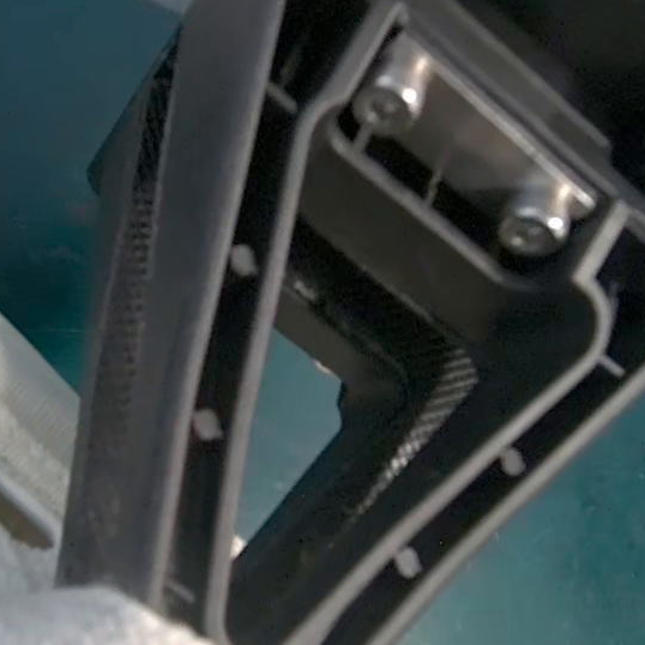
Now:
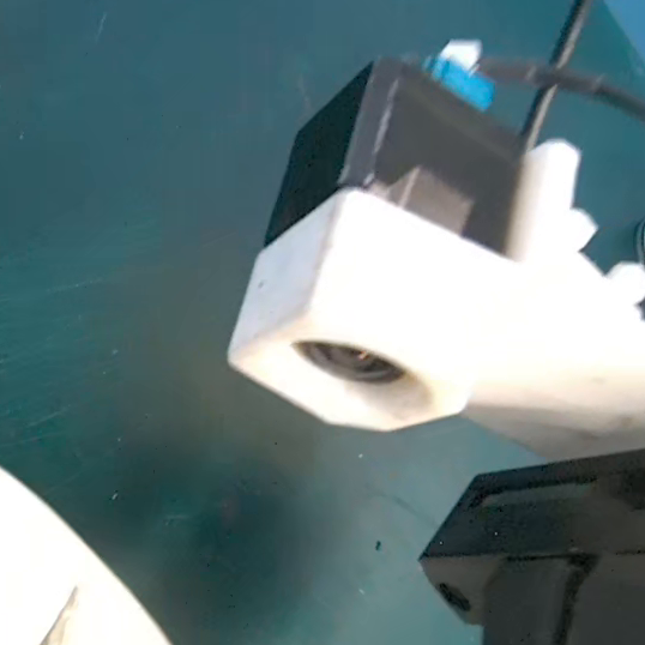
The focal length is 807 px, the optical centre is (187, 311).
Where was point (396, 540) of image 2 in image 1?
hidden
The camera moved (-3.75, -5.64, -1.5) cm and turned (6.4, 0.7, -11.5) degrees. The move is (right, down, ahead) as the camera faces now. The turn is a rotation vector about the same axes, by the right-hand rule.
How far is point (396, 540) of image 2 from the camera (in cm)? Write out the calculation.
In image 1: hidden, so can't triangulate
Depth ≈ 24.9 cm
